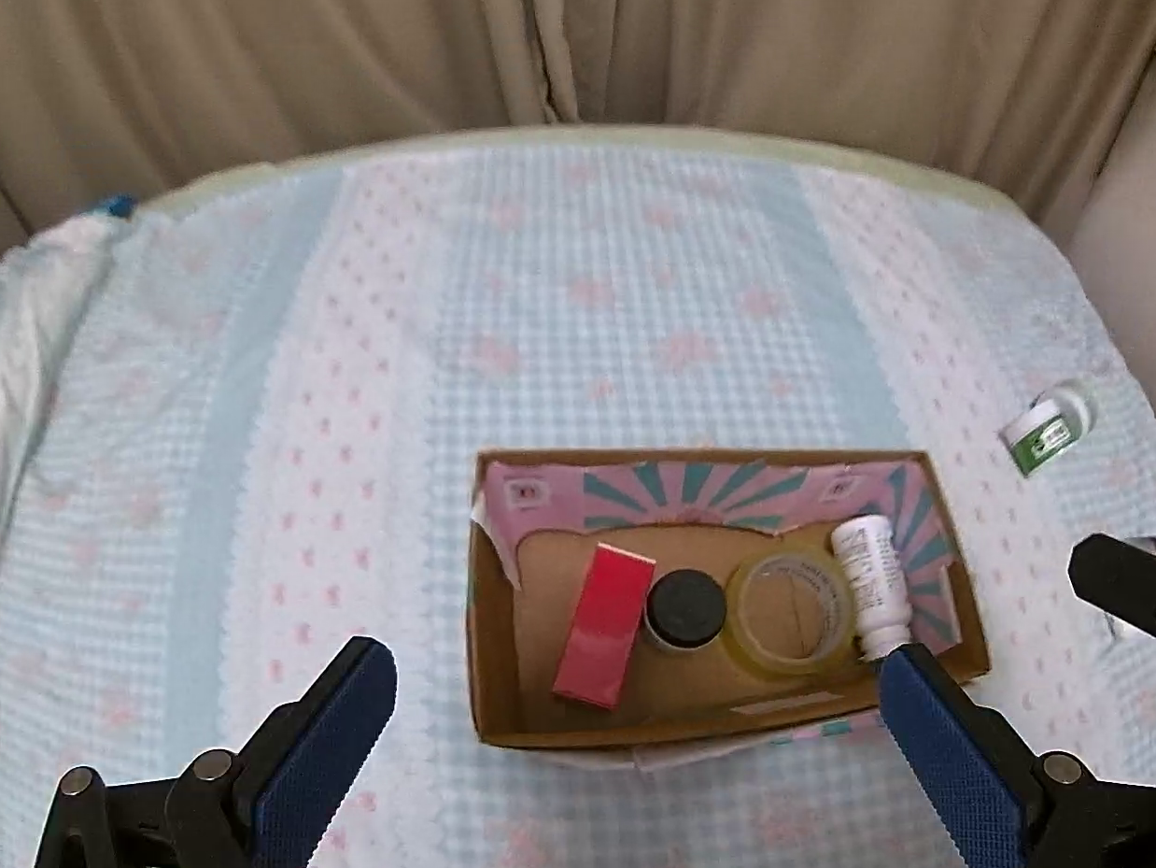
> Which direction, right or left, would a robot push the red box at (600,639) to get it to the white bottle?
right
> Getting the white bottle to the black-lidded jar at (684,611) means moving it which way on screen, right or left?
left
> Can you tell me if the red box at (600,639) is narrow enough for a gripper that opens to 0.7 in?
No
